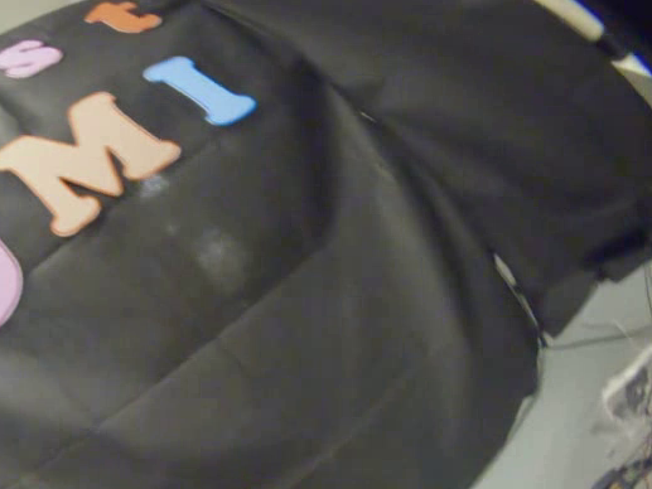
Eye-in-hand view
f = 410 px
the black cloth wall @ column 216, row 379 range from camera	702 millimeters
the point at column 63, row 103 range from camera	815 millimeters
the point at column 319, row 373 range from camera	782 millimeters
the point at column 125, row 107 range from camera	869 millimeters
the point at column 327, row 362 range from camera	798 millimeters
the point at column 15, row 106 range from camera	772 millimeters
